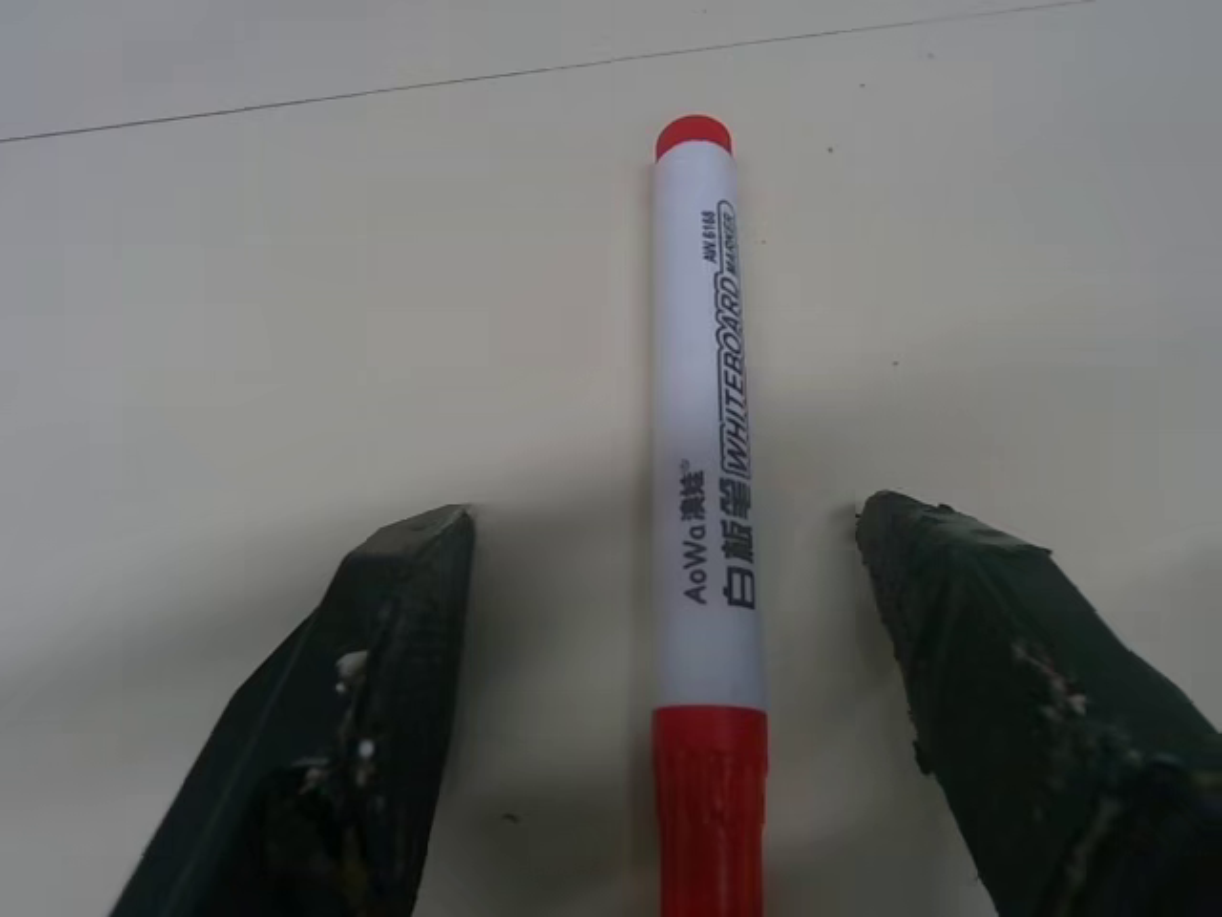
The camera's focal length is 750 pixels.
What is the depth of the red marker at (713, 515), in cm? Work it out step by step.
Real span: about 1.3 cm
Opposite edges: (653, 515), (751, 515)
Span in the image = 751 - 653 = 98 px
Depth = focal length * real span / span in the image = 750 * 1.3 / 98 = 9.9 cm
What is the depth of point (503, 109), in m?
0.152
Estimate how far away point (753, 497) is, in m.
0.102
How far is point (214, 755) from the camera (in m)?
0.062
